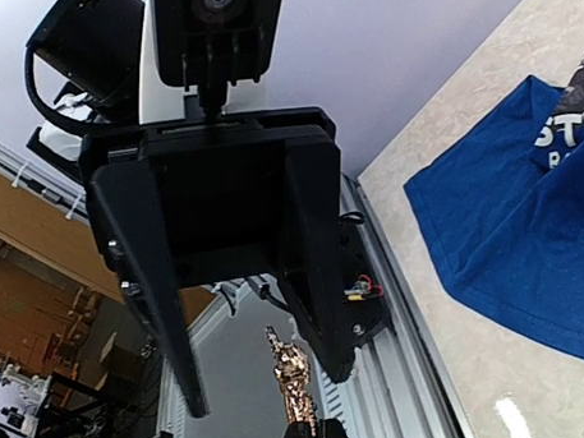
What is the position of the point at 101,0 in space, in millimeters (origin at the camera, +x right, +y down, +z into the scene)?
(-89, -101, 172)

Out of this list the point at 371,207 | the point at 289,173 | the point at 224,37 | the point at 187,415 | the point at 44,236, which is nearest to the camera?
the point at 224,37

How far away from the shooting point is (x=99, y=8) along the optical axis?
17.2 centimetres

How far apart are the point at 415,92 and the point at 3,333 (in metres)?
4.757

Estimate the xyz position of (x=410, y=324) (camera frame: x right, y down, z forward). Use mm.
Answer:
(119, 107, 418)

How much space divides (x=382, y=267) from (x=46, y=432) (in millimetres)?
3222

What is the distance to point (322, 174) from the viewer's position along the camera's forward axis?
0.489 ft

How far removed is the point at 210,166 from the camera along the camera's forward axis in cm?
14.6

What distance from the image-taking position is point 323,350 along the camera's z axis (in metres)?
0.135

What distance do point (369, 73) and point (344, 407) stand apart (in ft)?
1.499

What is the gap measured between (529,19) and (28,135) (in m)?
0.753

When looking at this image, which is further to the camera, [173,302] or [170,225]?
[170,225]

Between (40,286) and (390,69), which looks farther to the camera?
(40,286)

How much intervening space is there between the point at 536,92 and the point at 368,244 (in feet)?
0.888

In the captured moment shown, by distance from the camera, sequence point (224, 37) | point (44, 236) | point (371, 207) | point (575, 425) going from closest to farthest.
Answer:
1. point (224, 37)
2. point (575, 425)
3. point (371, 207)
4. point (44, 236)

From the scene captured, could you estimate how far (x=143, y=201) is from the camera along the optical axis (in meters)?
0.128

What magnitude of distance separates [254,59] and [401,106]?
56.9cm

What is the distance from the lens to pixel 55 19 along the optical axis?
6.41 inches

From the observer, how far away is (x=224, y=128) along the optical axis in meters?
0.154

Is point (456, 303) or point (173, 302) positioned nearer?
point (173, 302)

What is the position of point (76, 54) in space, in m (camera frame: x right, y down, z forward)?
(-0.101, -0.076, 0.176)

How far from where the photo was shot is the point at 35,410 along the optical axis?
2.498 meters

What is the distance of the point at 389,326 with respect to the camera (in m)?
0.438
